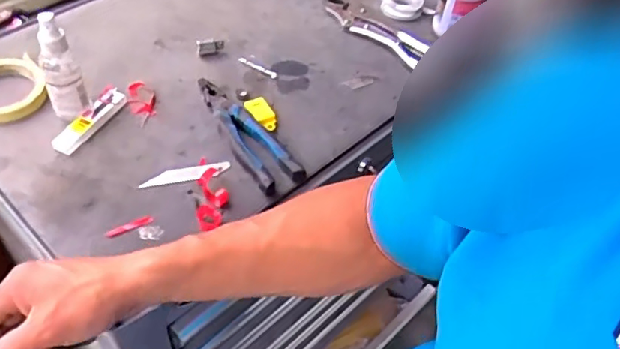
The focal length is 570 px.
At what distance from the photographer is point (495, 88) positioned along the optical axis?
3.877ft

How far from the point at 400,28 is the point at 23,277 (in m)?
0.616

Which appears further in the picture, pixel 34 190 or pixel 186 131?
pixel 186 131

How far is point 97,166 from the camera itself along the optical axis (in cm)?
63.5

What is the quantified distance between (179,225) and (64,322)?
192 millimetres

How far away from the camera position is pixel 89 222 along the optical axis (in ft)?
1.928

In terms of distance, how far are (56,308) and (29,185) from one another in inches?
9.69

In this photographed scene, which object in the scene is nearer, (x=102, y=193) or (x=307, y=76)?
(x=102, y=193)

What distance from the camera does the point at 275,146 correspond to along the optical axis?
656 millimetres

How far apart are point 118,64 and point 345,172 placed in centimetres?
31.9

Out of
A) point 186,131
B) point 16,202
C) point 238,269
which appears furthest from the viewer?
point 186,131

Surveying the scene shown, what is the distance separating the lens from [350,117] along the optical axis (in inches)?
28.51

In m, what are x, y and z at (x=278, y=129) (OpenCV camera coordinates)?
(-0.038, -0.055, 0.699)

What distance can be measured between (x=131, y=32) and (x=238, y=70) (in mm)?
155

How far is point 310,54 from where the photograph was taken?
2.602ft

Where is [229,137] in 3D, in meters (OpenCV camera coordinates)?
(-0.092, -0.042, 0.658)

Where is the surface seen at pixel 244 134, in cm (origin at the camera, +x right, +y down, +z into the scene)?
(-7.7, -4.6, 67.0)

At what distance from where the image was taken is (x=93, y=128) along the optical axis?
0.659 metres

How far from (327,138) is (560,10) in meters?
0.747

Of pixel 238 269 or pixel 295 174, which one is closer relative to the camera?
pixel 238 269

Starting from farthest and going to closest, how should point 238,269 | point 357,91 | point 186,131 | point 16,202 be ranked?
1. point 357,91
2. point 186,131
3. point 16,202
4. point 238,269

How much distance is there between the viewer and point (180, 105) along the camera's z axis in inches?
28.34

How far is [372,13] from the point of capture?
85.1 cm
